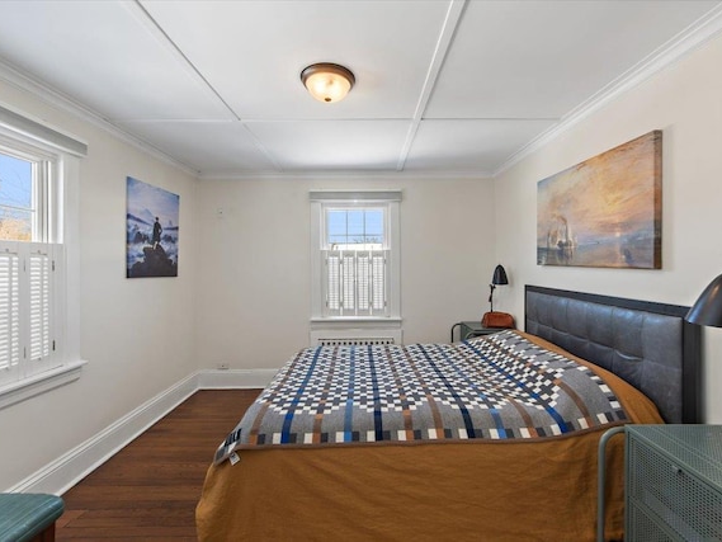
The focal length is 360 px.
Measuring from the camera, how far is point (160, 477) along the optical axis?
2.46 meters

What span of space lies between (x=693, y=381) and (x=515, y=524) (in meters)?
1.04

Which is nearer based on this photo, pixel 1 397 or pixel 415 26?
pixel 415 26

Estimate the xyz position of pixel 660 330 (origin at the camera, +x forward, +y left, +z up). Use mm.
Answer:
(1715, -1472, -292)

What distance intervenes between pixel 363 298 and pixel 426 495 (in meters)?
2.65

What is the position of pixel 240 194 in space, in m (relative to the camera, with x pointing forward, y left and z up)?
(4.19, 1.37, 0.87)

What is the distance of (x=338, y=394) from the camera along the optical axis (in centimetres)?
208

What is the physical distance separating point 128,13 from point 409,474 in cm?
235

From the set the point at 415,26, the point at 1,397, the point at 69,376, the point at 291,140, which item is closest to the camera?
the point at 415,26

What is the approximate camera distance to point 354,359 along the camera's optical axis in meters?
2.81

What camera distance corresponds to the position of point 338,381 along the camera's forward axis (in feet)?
7.56

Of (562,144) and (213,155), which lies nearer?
(562,144)

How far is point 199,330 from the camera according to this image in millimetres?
4235

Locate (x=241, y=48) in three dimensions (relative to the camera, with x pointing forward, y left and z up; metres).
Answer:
(1.78, 0.58, 1.08)

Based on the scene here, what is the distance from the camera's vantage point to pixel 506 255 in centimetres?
376

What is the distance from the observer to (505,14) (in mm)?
1506

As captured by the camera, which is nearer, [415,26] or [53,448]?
[415,26]

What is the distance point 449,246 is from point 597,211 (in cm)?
193

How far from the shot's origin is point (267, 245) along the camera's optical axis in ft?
13.7

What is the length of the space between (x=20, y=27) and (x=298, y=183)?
2.63 metres

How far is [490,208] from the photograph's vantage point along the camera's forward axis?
4098mm

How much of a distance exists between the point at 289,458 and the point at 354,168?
304 centimetres

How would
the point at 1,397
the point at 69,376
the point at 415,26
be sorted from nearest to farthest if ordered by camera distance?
the point at 415,26
the point at 1,397
the point at 69,376
